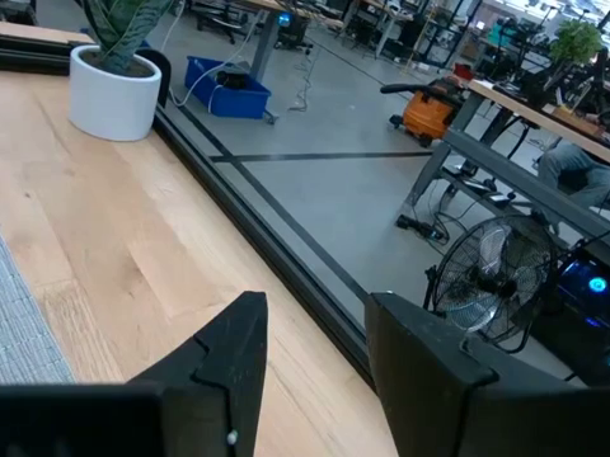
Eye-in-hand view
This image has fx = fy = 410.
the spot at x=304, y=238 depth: 2.1 m.
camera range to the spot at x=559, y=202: 2.1 m.
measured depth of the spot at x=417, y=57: 5.3 m.
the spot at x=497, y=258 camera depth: 1.7 m.
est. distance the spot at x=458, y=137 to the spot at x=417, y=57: 3.2 m.
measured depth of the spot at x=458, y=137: 2.6 m.
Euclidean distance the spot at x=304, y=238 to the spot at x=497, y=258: 0.9 m.
